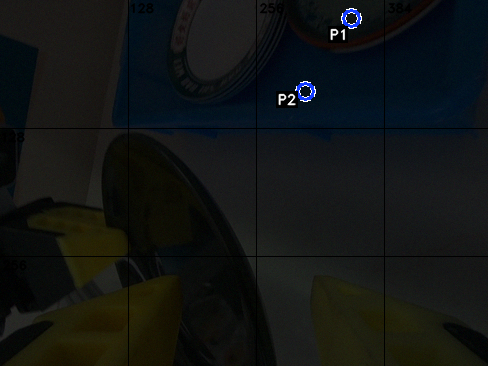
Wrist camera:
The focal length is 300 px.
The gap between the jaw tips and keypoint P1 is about 22.9 centimetres.
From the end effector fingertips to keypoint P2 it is 22.7 centimetres.
